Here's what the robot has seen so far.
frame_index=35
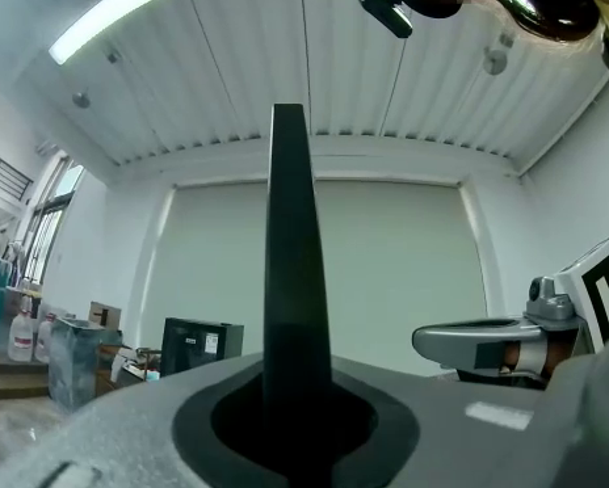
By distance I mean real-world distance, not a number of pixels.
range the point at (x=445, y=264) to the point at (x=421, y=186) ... 0.9 metres.
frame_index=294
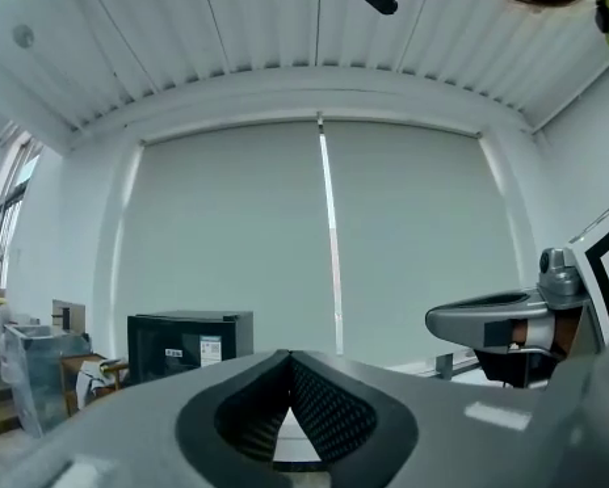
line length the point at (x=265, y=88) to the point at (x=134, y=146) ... 1.3 metres.
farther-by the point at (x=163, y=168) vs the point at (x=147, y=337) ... 1.0 metres.
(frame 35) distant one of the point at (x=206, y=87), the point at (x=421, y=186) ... The point at (x=421, y=186).
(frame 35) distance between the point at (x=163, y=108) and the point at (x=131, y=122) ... 0.5 metres.
